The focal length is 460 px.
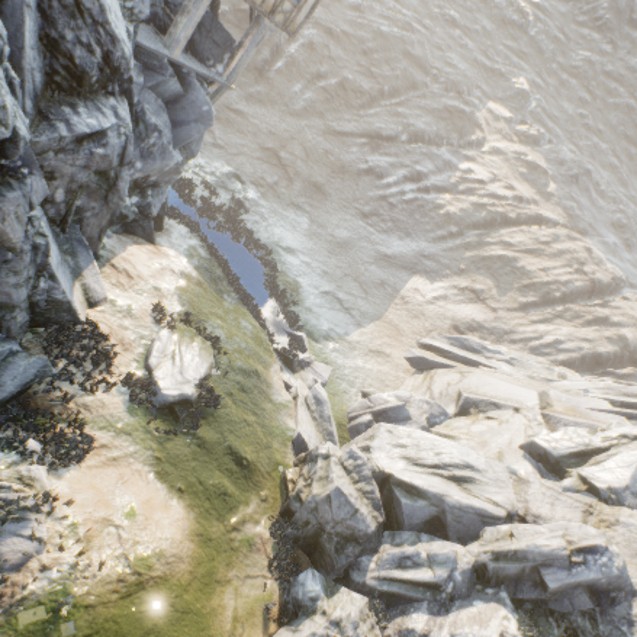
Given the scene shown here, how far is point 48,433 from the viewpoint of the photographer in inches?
412

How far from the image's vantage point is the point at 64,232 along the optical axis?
12.7 m

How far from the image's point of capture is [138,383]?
13158mm

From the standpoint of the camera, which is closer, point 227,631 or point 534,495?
point 227,631

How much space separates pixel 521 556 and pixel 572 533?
1.81 meters

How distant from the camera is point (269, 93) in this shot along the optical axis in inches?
1526

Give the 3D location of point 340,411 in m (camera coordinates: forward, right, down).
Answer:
(21.99, 1.07, 4.52)

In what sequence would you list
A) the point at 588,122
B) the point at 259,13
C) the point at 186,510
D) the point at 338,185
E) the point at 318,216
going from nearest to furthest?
the point at 186,510 → the point at 259,13 → the point at 318,216 → the point at 338,185 → the point at 588,122

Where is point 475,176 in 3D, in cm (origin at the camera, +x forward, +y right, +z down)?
(4729, 1578, -1405)

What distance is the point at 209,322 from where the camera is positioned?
18.5 meters

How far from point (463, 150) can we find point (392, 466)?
1701 inches

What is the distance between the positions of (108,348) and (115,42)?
773 centimetres

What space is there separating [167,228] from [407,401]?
46.9 ft

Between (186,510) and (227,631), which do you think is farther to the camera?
(186,510)

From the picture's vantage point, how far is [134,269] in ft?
54.8

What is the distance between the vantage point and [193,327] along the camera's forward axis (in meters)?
17.4

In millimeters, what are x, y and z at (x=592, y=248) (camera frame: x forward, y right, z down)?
(47592, 28236, -6994)

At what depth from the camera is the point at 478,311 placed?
35681 millimetres

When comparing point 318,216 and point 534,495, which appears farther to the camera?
point 318,216

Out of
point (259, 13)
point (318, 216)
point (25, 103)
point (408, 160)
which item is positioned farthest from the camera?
point (408, 160)

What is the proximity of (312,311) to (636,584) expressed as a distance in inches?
749

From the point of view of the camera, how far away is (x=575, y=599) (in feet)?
41.3

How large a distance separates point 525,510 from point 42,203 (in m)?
17.8
